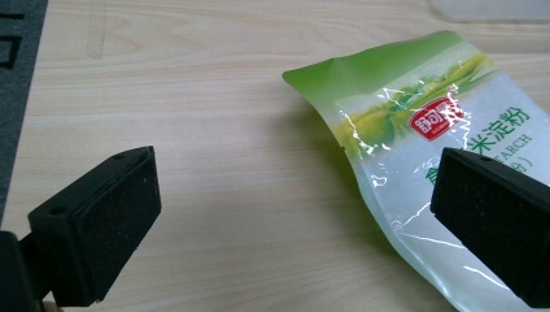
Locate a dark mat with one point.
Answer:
[17, 78]

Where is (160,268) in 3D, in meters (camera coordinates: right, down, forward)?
(-0.056, 0.055, 0.137)

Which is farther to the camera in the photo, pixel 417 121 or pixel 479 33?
pixel 479 33

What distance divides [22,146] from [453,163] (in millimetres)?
198

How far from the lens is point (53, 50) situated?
0.17 meters

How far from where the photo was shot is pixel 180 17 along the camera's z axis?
194 mm

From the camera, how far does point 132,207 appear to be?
0.244 ft

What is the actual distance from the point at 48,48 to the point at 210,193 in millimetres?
135

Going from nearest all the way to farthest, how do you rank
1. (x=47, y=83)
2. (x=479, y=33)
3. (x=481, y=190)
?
(x=481, y=190)
(x=47, y=83)
(x=479, y=33)

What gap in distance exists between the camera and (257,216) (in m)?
0.15

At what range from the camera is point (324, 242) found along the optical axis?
15.3 cm

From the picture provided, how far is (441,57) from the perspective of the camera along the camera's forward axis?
17.5cm

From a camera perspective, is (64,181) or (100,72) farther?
(100,72)

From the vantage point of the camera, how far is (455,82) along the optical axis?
16.9cm

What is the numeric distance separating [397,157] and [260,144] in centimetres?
7.7

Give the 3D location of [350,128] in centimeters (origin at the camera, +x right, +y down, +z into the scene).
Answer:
(4.0, -1.5, 14.7)

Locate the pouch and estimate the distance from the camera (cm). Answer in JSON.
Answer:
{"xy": [417, 137], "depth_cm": 15.6}

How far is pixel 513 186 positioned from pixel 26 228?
190 mm

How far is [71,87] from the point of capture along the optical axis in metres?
0.16
